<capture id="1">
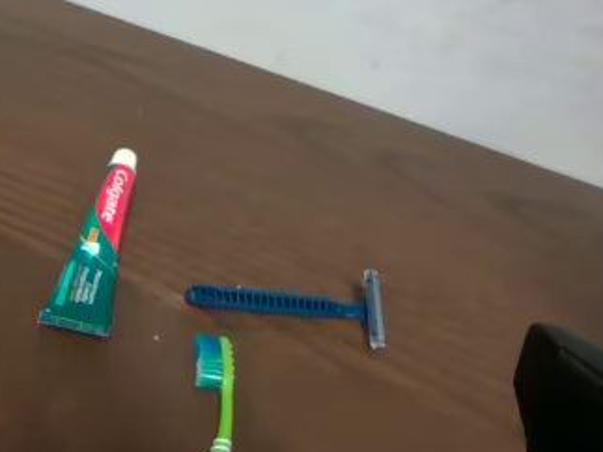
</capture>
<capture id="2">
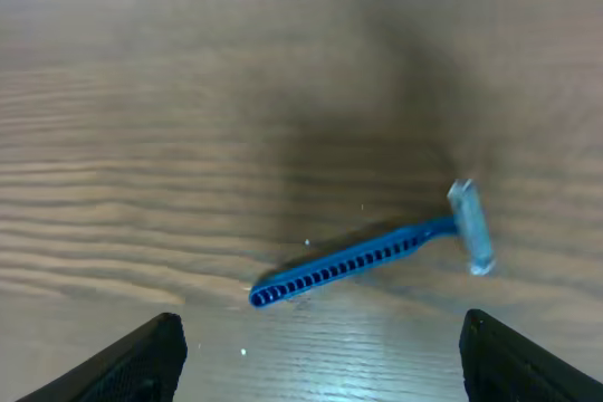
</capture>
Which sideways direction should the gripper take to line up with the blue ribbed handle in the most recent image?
Right
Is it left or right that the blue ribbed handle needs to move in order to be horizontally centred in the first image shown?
Right
